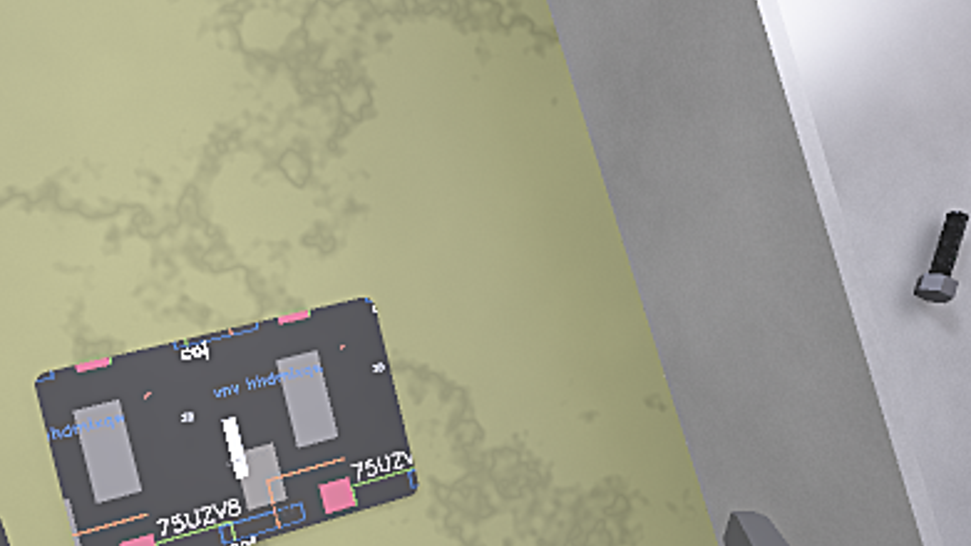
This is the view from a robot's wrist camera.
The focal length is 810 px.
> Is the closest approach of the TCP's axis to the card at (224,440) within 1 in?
No.
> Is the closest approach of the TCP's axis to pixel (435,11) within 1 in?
No.
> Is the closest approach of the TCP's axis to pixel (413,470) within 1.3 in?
No.
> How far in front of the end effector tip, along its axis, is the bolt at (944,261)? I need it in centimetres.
13.0
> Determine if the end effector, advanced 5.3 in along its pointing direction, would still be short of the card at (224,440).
No.
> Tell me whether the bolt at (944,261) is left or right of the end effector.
right
